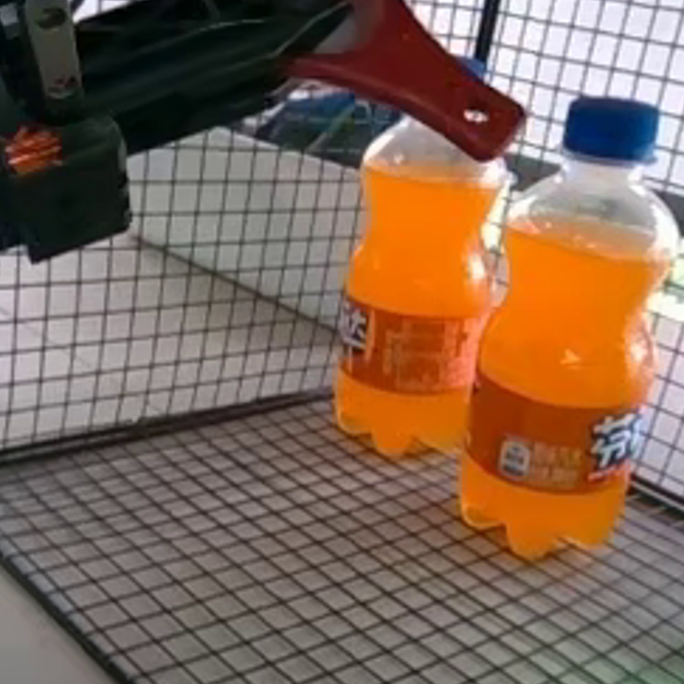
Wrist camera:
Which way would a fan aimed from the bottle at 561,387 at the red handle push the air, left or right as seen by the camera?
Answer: left
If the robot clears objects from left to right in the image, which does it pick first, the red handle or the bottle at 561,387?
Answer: the red handle
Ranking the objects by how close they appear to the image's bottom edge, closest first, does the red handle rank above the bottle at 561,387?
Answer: no
